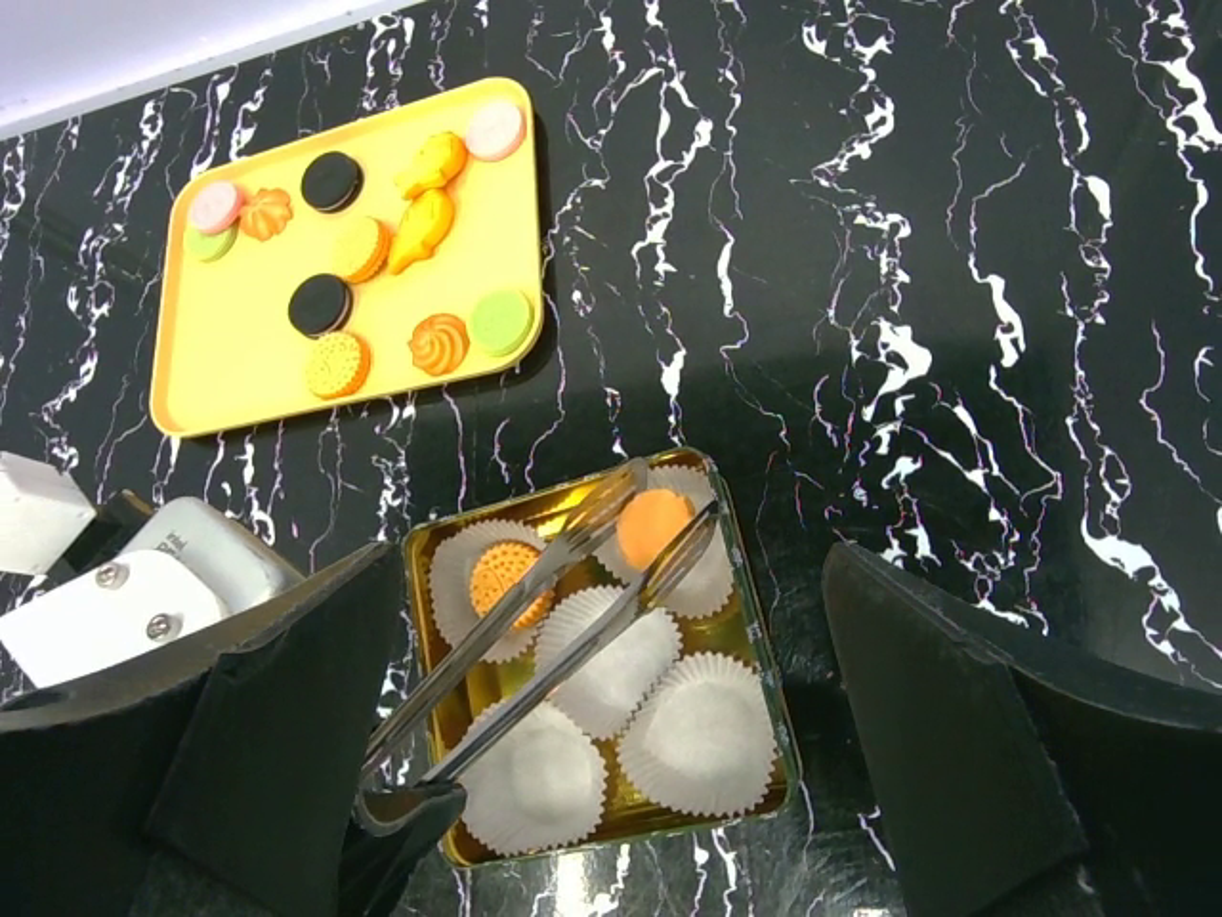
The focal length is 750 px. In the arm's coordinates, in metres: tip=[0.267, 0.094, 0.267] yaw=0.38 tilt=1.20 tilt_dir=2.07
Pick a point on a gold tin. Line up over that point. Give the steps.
Gold tin: pixel (736, 631)
Where the gripper would land: (761, 642)
Gap right in the picture ≈ -0.015 m
Gap up in the picture ≈ 0.008 m
Picture right, in the arm's axes = (cos(yaw), sin(yaw)) = (cos(0.38), sin(0.38)) = (0.929, 0.371)
Picture up, in the arm's axes = (-sin(yaw), cos(yaw)) = (-0.371, 0.929)
Move = gap right × picture right + gap up × picture up = -0.015 × (0.929, 0.371) + 0.008 × (-0.371, 0.929) = (-0.017, 0.002) m
Goal = tip + move = (0.267, 0.094) + (-0.017, 0.002) = (0.250, 0.096) m
Distance to move = √((-0.017)² + 0.002²) = 0.017 m
Lined up to begin with (within 0.02 m)? 0.017 < 0.02, so yes
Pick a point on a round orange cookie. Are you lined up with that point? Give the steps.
Round orange cookie: pixel (655, 514)
Where the gripper would land: (761, 642)
Gap right in the picture ≈ -0.049 m
Gap up in the picture ≈ 0.066 m
Picture right, in the arm's axes = (cos(yaw), sin(yaw)) = (cos(0.38), sin(0.38)) = (0.929, 0.371)
Picture up, in the arm's axes = (-sin(yaw), cos(yaw)) = (-0.371, 0.929)
Move = gap right × picture right + gap up × picture up = -0.049 × (0.929, 0.371) + 0.066 × (-0.371, 0.929) = (-0.070, 0.043) m
Goal = tip + move = (0.267, 0.094) + (-0.070, 0.043) = (0.197, 0.137) m
Distance to move = √((-0.070)² + 0.043²) = 0.082 m
Lined up (within 0.02 m)? 0.082 ≥ 0.02, so no
